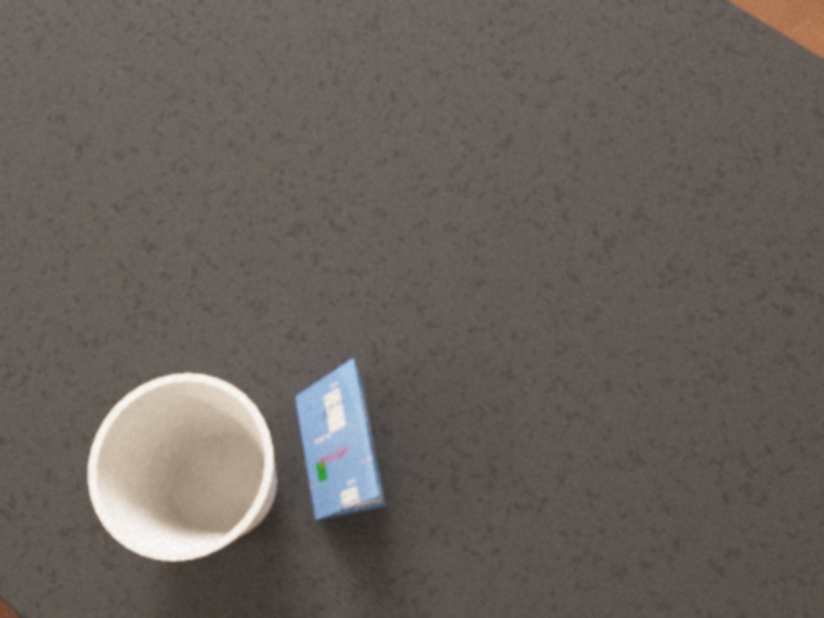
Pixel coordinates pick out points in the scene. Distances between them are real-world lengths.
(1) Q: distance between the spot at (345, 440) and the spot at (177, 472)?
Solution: 10.3 centimeters
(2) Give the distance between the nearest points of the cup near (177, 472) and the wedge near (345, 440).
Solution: 1.7 centimeters
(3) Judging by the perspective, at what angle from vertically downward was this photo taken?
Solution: 17 degrees
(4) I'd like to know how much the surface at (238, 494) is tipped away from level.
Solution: 0 degrees
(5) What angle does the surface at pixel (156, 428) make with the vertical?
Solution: 9 degrees
